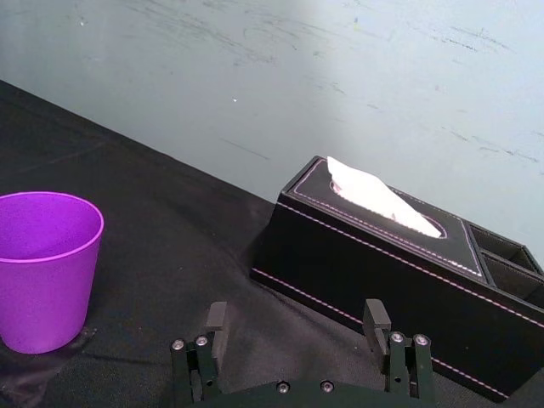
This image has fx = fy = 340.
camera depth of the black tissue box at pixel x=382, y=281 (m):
0.269
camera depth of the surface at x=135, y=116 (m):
0.790
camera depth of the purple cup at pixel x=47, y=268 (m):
0.160
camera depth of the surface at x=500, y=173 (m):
0.580
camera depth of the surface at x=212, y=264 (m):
0.314
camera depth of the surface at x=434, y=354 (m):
0.279
